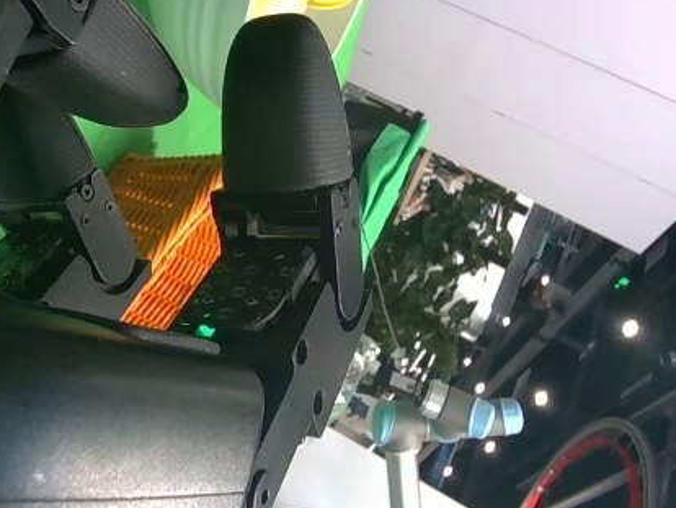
Operator: Which is the more faraway one, pixel [555, 26] or pixel [616, 407]?
Robot: Pixel [616, 407].
Operator: Let me know the depth of pixel [178, 298]. A rough figure will do.
Robot: 0.5 meters.
Operator: Depth estimate for pixel [493, 87], please. A rough figure will do.
Robot: 2.6 meters.
